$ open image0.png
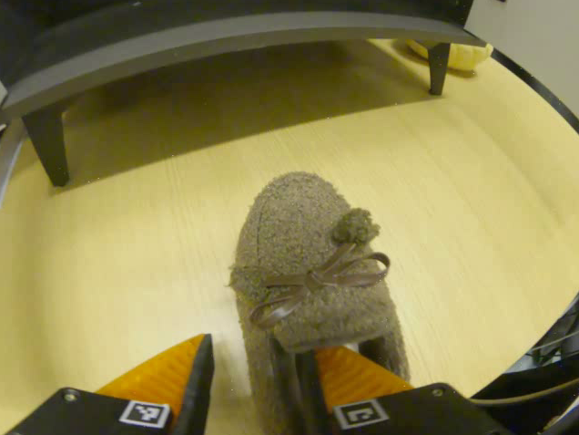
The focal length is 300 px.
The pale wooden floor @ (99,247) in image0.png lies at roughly 18.1 cm from the camera.
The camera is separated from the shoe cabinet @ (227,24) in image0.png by 17.0 cm.
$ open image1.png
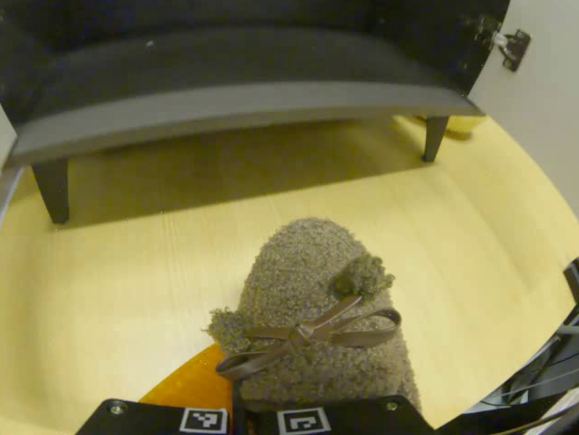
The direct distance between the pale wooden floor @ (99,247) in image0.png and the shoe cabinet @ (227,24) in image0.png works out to 21.6 cm.
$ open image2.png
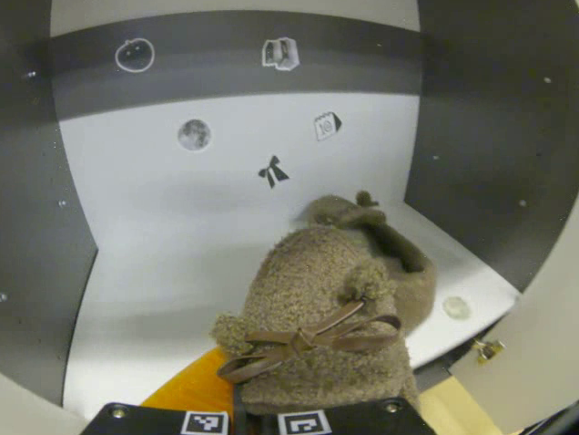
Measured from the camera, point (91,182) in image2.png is 29.2 cm away.
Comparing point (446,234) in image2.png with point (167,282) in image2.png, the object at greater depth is point (446,234) in image2.png.
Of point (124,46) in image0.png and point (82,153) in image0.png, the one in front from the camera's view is point (124,46) in image0.png.
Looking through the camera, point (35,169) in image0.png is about 21.3 cm away.
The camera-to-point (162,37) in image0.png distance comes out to 15.7 cm.
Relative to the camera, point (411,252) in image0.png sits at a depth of 20.4 cm.
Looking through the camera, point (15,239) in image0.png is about 17.4 cm away.
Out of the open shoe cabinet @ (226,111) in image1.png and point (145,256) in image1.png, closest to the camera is the open shoe cabinet @ (226,111) in image1.png.
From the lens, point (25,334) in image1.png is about 13.5 cm away.
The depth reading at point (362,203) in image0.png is 22.2 cm.
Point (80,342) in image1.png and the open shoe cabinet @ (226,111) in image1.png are 20.5 cm apart.
